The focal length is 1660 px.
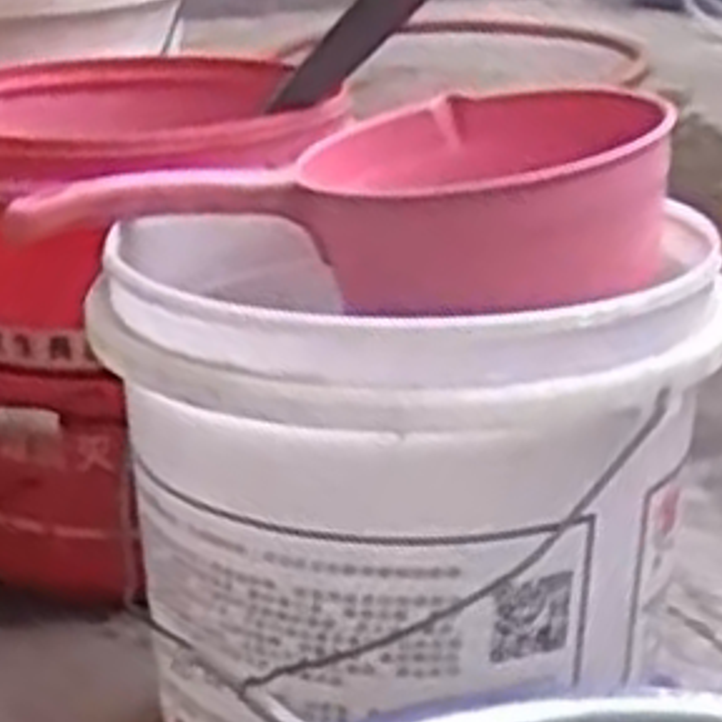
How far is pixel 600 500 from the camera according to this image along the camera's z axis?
62.5cm

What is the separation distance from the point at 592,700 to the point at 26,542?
37.4 cm

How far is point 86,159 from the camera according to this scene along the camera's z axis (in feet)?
2.564

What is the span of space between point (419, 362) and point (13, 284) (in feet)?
0.994

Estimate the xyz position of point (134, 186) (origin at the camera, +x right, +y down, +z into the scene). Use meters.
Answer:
(-0.097, -0.074, 0.704)

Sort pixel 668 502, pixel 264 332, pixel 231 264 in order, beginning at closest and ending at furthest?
pixel 264 332 < pixel 668 502 < pixel 231 264

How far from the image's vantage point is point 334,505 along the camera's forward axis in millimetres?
604

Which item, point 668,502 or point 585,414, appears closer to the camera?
point 585,414

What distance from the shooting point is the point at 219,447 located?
24.05 inches

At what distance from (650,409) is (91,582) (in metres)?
0.388

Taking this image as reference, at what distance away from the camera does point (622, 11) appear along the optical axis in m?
2.774

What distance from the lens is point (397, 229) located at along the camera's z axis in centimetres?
67.2

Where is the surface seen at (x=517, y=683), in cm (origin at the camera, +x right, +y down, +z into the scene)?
(6.0, 12.4, 63.9)

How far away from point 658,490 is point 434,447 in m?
0.113

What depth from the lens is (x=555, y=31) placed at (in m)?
2.732

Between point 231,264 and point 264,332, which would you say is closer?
point 264,332

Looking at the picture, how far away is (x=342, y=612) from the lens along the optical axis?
0.624m

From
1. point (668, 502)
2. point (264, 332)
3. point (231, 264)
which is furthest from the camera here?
point (231, 264)

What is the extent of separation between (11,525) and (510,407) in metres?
0.403

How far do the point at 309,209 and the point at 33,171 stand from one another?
168mm

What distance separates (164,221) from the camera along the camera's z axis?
2.314 feet

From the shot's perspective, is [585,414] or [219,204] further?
[219,204]

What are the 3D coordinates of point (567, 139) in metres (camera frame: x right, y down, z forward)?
(0.091, -0.097, 0.735)
